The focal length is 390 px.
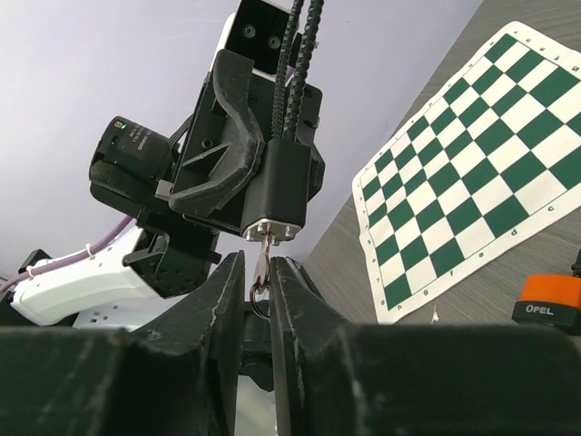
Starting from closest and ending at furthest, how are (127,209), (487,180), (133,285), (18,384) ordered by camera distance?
(18,384) → (127,209) → (133,285) → (487,180)

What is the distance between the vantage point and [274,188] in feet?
0.447

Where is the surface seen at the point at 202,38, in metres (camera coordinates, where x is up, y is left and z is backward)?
(0.296, 0.145, -0.636)

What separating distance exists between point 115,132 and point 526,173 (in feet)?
1.298

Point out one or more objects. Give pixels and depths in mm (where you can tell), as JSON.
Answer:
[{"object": "orange padlock", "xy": [549, 302], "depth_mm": 314}, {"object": "green-and-white chess mat", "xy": [501, 154], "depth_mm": 459}, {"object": "small silver key", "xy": [262, 265]}, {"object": "black cable lock", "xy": [280, 186]}, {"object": "ring", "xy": [259, 304]}]

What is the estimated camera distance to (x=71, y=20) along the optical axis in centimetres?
57.6

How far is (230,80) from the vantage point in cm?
21.4

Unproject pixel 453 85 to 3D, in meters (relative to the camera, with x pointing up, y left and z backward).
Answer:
(0.199, -0.244, -0.608)

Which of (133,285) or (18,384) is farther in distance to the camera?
(133,285)

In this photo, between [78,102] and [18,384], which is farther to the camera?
[78,102]

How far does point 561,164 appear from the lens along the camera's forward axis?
1.287 feet

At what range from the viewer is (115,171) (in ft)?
0.923

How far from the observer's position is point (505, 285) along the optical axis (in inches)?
14.91

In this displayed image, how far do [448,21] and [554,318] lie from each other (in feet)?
2.045

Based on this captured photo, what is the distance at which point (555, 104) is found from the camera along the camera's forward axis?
43.3 centimetres

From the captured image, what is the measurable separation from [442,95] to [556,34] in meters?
0.159

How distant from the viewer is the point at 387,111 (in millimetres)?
764

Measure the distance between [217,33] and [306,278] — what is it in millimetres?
442
